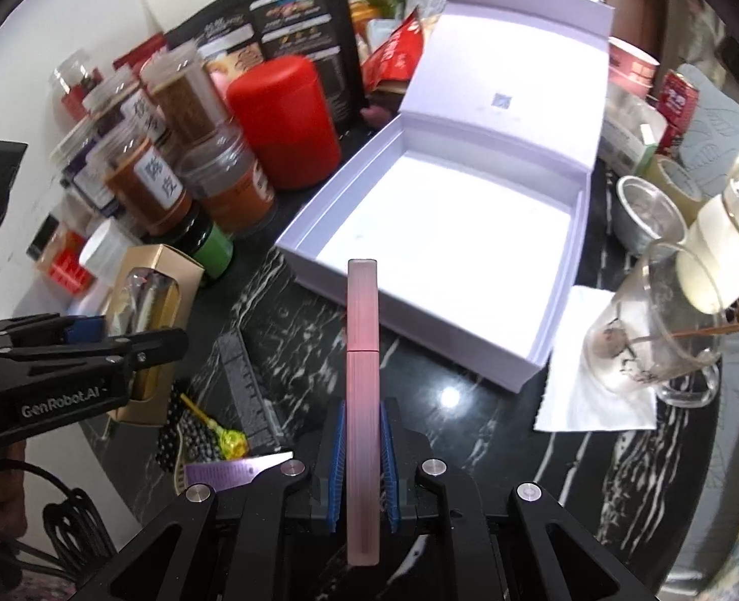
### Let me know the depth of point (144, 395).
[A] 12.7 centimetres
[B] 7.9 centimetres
A

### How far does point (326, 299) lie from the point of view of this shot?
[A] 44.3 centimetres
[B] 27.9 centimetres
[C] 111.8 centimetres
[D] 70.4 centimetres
B

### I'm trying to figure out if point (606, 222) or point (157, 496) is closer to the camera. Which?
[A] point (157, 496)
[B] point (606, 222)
A

